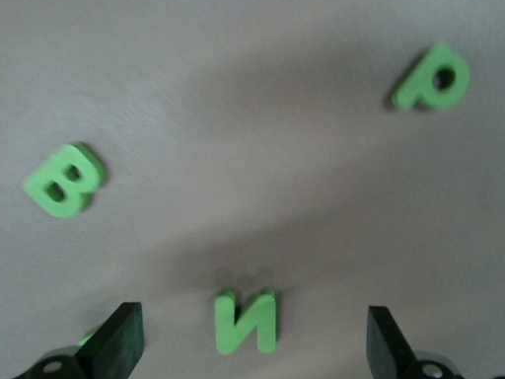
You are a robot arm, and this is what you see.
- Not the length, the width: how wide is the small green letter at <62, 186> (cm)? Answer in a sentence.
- The breadth of the small green letter at <62, 186> is about 3.3 cm.
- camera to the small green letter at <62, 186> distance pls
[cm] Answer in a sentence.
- The small green letter at <62, 186> has a depth from the camera of 16.9 cm.
